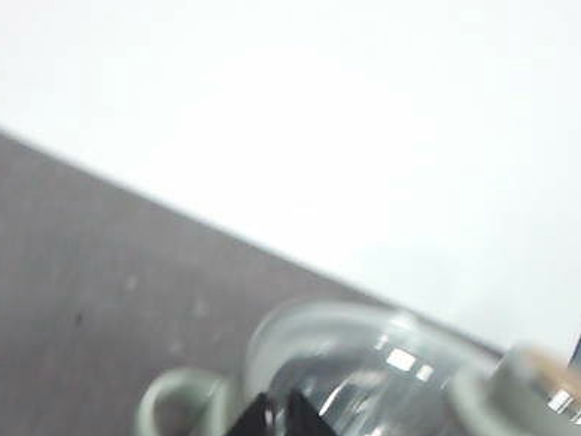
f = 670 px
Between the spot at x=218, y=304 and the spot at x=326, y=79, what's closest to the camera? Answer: The spot at x=218, y=304, by the look of it.
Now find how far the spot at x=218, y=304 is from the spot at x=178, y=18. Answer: Looks like 30.7 cm.
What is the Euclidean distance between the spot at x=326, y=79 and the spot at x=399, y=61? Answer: They're about 8.4 cm apart.
